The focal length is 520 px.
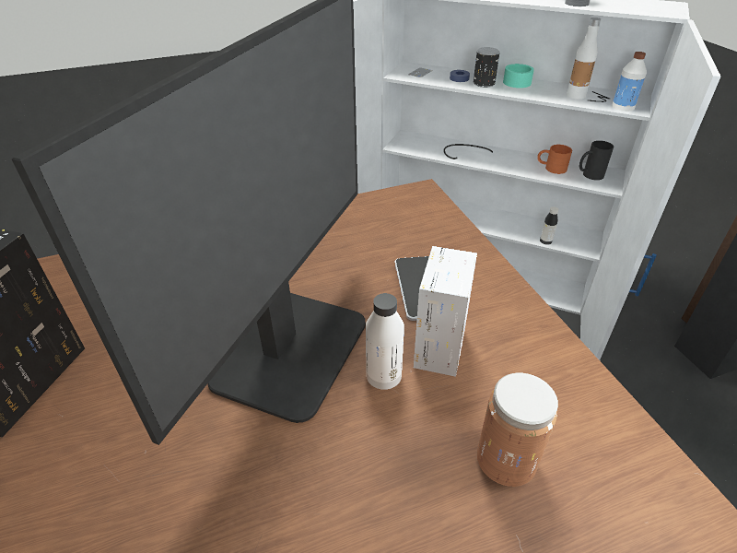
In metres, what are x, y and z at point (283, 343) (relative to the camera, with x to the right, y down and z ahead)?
(-0.126, 0.098, 0.769)

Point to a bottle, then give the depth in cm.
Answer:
[384,343], 67.4 cm

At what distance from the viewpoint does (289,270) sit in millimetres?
707

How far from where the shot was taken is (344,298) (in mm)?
882

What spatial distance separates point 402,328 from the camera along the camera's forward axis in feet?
2.234

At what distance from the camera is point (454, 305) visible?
26.22 inches

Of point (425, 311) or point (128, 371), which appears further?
point (425, 311)

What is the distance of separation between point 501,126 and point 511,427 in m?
1.617

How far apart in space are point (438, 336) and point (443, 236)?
347 mm

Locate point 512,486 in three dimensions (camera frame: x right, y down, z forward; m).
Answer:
(0.171, 0.249, 0.620)

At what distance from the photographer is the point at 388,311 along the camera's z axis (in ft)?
2.142

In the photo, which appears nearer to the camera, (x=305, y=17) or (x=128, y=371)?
(x=128, y=371)

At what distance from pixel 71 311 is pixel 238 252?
45.9 centimetres

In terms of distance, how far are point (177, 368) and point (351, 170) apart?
17.14 inches

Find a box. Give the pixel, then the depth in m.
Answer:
(443,310), 0.676 m

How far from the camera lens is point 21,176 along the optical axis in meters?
0.329

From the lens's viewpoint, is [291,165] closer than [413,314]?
Yes

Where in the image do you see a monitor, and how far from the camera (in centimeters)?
[214,220], 51.9 centimeters

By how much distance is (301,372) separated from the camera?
0.748 meters

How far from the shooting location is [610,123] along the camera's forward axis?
180.0 centimetres

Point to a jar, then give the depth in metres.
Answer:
[516,429], 0.555 metres
